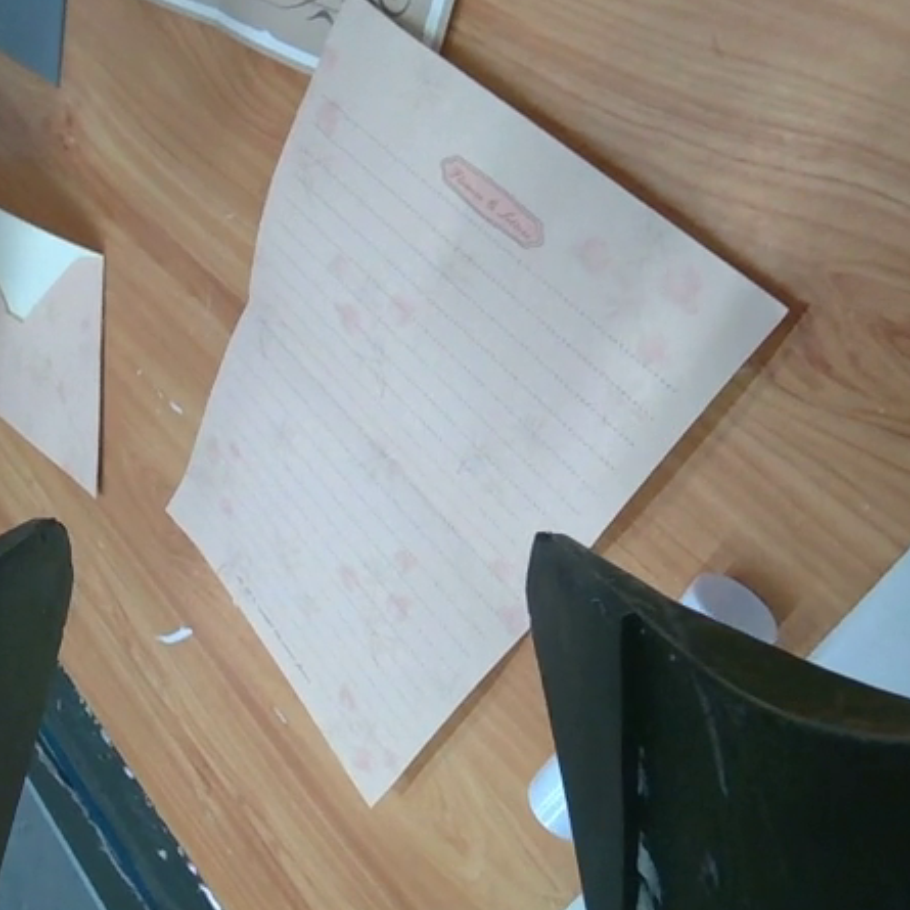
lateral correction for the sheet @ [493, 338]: Right.
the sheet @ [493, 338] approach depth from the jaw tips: 8.2 cm.
